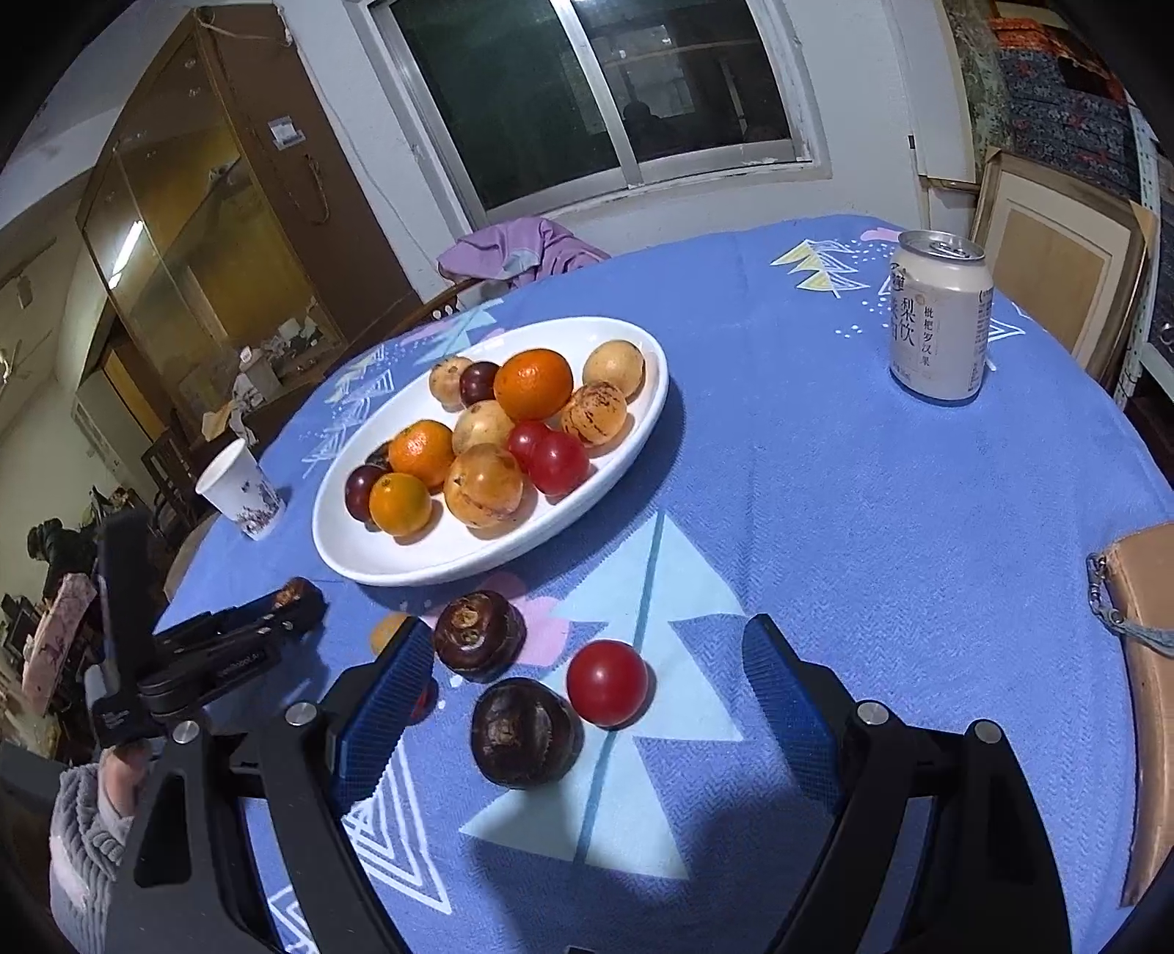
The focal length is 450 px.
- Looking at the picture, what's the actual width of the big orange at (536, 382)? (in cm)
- 4 cm.
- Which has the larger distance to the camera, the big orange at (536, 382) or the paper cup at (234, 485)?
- The paper cup.
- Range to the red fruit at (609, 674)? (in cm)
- 14 cm.
